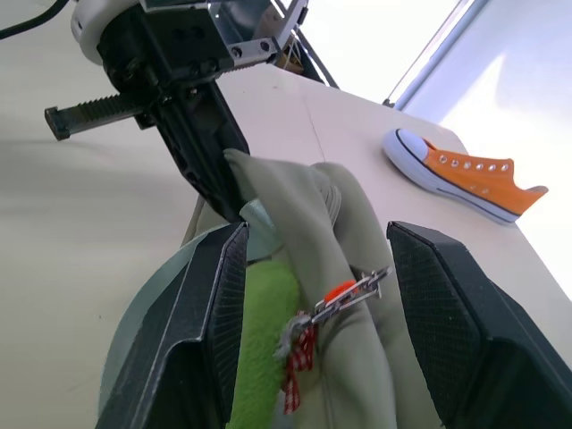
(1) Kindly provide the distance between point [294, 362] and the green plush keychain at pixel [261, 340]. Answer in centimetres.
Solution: Approx. 1.3 cm
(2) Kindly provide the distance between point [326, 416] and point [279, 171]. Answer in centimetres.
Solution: Approx. 10.1 cm
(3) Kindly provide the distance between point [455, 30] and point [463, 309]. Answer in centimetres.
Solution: Approx. 121.8 cm
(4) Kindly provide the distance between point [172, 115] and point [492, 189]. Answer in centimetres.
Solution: Approx. 53.7 cm
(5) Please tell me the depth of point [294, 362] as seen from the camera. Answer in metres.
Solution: Approx. 0.121 m
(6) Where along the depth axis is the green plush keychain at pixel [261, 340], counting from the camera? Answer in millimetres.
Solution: Approx. 123 mm
